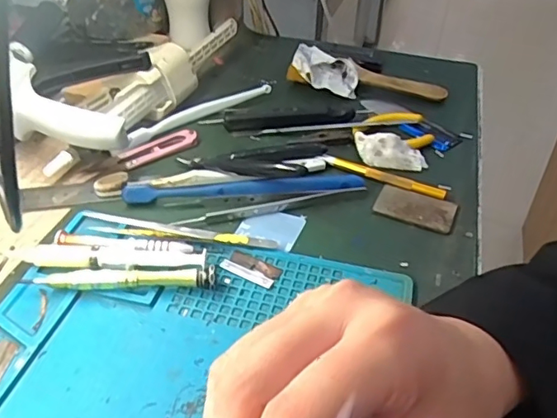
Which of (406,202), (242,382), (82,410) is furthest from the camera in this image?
(406,202)

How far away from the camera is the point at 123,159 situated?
1.516ft

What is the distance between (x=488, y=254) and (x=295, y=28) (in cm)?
85.0

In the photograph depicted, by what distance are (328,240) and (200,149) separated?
152 mm

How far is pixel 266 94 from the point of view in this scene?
0.536 metres

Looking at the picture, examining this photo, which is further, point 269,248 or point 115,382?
point 269,248

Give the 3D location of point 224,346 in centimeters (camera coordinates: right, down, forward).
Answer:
(-3.1, 8.1, 32.5)

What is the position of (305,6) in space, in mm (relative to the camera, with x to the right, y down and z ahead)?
(64, -477, 1255)

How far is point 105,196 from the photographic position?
424 millimetres

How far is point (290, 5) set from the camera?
4.149 ft

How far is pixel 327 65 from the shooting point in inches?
22.00

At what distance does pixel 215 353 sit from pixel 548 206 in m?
1.121

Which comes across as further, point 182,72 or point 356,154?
point 182,72

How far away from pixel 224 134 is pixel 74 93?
0.501 feet

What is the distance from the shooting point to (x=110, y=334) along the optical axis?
33.1cm

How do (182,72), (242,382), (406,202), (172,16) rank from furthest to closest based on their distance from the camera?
(172,16), (182,72), (406,202), (242,382)

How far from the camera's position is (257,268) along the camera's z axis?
370 mm

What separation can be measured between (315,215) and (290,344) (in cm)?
24.4

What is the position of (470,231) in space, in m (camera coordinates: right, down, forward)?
(0.144, 0.017, 0.402)

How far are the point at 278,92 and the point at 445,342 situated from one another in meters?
0.401

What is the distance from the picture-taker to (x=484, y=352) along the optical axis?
0.208 metres

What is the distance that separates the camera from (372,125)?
0.483m

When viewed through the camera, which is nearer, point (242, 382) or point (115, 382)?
point (242, 382)
